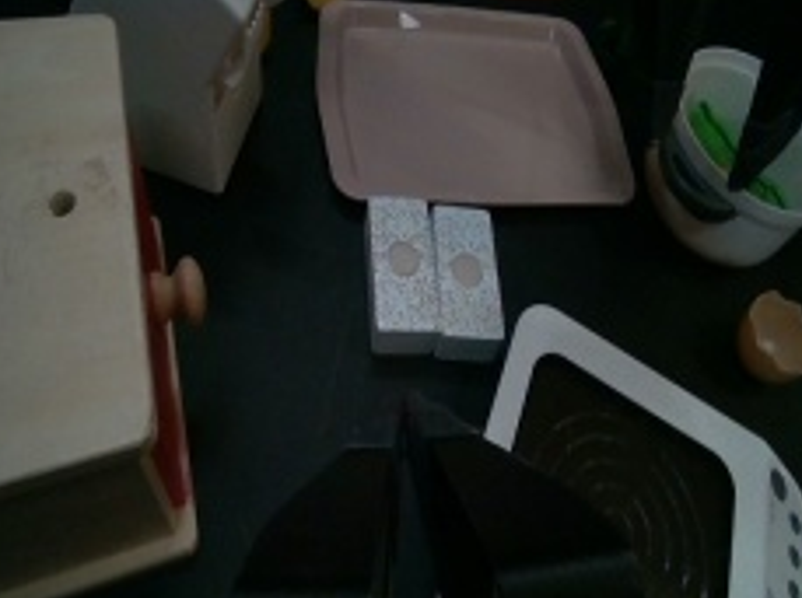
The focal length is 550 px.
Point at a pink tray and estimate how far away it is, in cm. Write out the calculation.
Pixel: (436, 103)
Edges: (320, 97), (614, 112)
Size in pixels = √((614 - 320)² + (112 - 97)²) = 294 px
True size ≈ 24.6 cm
Depth = focal length · true size / size in pixels = 550 · 24.6 / 294 = 46.0 cm
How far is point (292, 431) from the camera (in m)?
0.312
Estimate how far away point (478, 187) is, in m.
0.415
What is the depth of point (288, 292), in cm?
34.9
